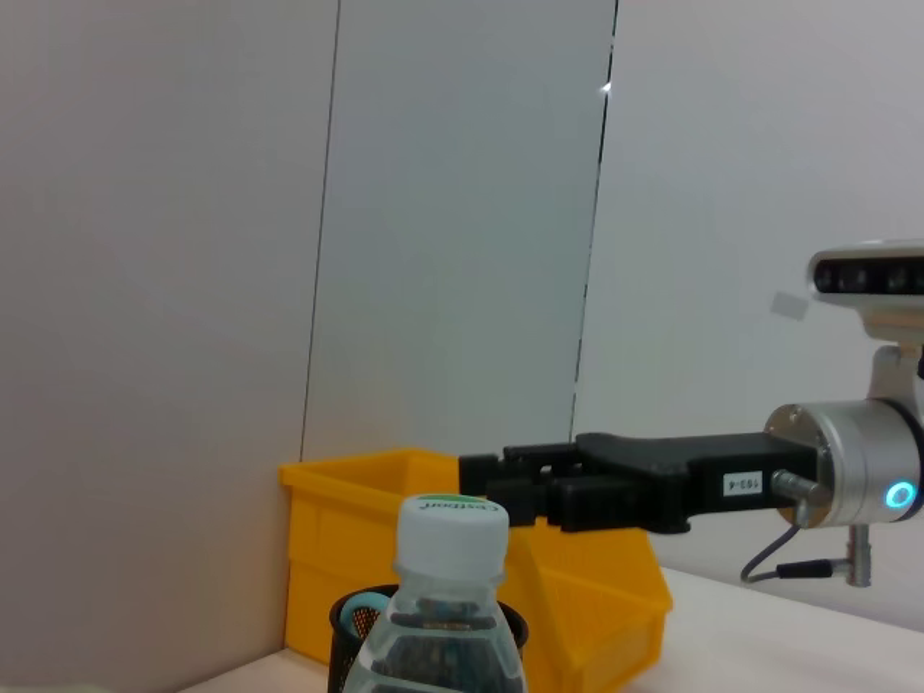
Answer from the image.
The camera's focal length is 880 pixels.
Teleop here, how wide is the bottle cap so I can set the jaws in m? 0.031 m
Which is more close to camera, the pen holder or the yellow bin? the pen holder
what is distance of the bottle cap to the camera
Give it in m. 0.235 m
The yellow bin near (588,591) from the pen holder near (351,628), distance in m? 0.248 m
